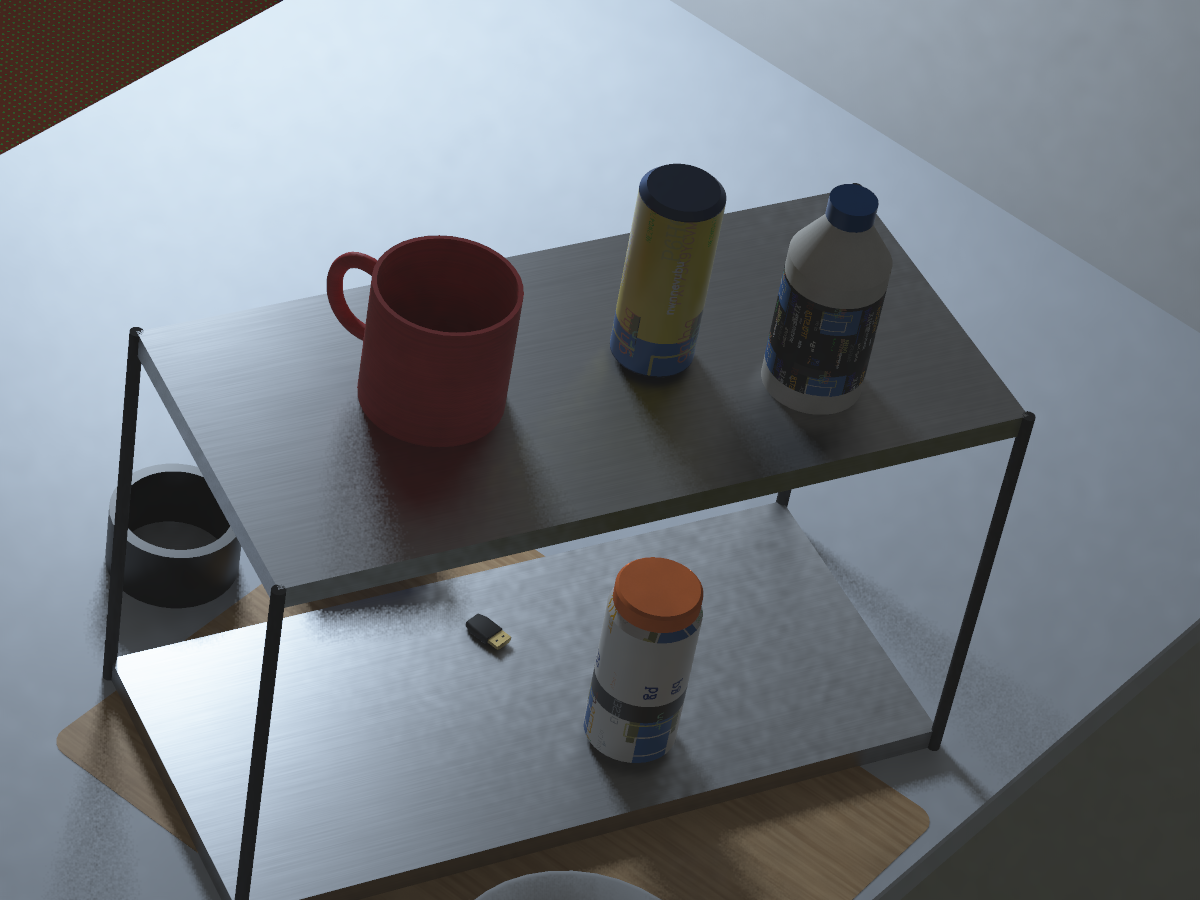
Query: Estimate the camera's range to the plug at x=487, y=631. Roughly is fine. Answer in a sentence.
Result: The image puts the plug at x=487, y=631 at a depth of 2.7 m.
Query: When you look at this picture and think about how far things are from the camera, which would you say is nearer, the bottle at x=828, y=307 or the spot at x=1092, y=657? Answer in a sentence.
Result: When the bottle at x=828, y=307 and the spot at x=1092, y=657 are compared by distance to the camera, the closer is the bottle at x=828, y=307.
Query: Which one is more in the foreground, the can at x=667, y=270 or the spot at x=1038, y=291? Answer in a sentence.
Result: Of the can at x=667, y=270 and the spot at x=1038, y=291, the lower depth value goes to the can at x=667, y=270.
